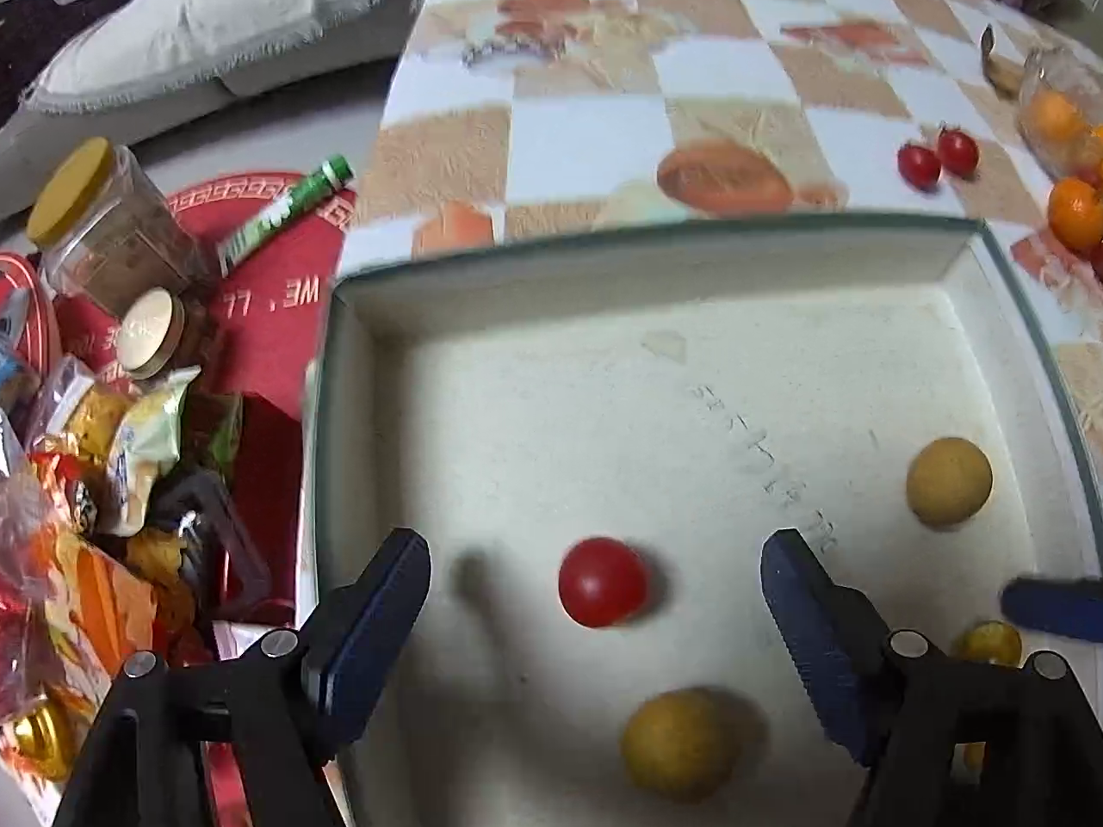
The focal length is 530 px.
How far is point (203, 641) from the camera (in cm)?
23.5
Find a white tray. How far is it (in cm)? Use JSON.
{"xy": [969, 255], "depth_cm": 14.8}
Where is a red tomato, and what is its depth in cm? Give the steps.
Location: (602, 580)
Edges: (557, 584), (653, 580)
Size in pixels = √((653 − 557)² + (584 − 580)²) = 96 px
True size ≈ 2.2 cm
Depth = focal length × true size ÷ size in pixels = 530 × 2.2 ÷ 96 = 12.1 cm
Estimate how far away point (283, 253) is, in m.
0.417
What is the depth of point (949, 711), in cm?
5.3
